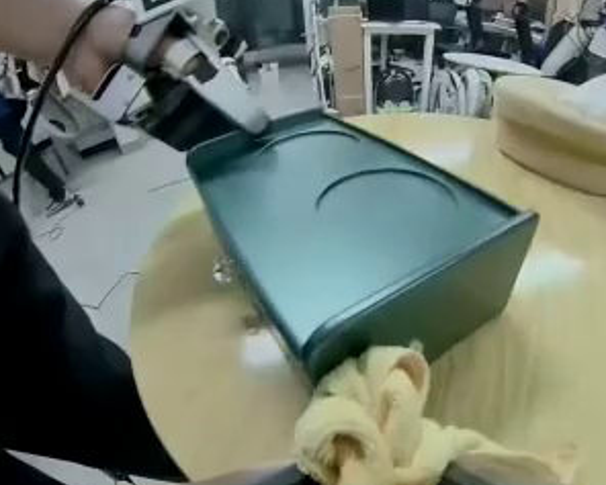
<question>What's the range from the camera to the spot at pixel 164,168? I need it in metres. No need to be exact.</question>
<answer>2.6 metres</answer>
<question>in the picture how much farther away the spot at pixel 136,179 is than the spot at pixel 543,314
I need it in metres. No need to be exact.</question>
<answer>2.4 metres</answer>
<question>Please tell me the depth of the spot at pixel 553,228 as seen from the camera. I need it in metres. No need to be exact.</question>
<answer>0.2 metres</answer>
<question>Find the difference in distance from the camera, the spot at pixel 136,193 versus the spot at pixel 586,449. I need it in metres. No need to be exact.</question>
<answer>2.2 metres</answer>
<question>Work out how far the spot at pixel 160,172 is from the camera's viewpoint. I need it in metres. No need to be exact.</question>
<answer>2.5 metres</answer>
